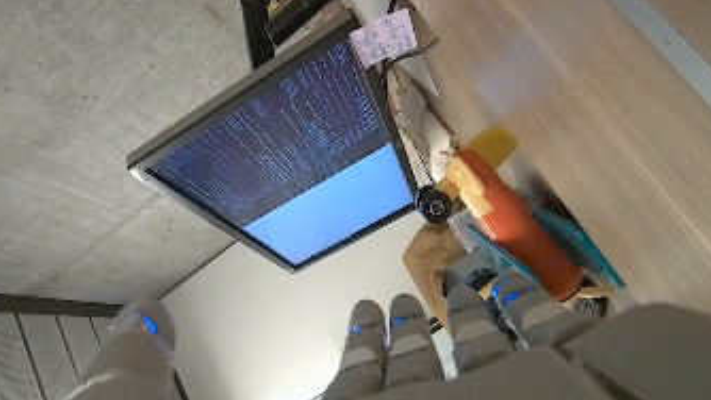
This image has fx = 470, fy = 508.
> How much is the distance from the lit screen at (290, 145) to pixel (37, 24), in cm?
About 73.4 centimeters apart.
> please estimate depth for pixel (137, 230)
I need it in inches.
Roughly 72.4 inches from the viewpoint.
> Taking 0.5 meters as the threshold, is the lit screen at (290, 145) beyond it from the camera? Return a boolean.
true
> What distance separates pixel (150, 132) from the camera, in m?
Its depth is about 1.485 meters.
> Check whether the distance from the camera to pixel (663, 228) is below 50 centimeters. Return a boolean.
true
